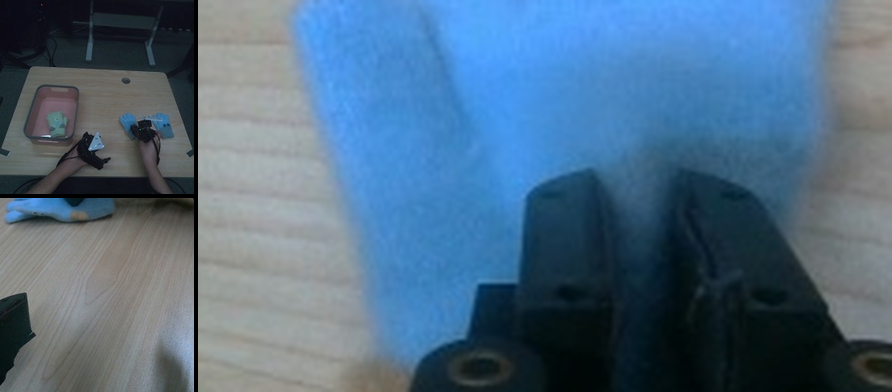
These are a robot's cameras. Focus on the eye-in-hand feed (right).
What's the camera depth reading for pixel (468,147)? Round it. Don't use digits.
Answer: Twelve centimetres
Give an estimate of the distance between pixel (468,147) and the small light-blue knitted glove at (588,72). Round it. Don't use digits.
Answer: Two centimetres
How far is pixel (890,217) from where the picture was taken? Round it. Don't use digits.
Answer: Eleven centimetres
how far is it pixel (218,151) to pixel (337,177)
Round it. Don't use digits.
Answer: Three centimetres
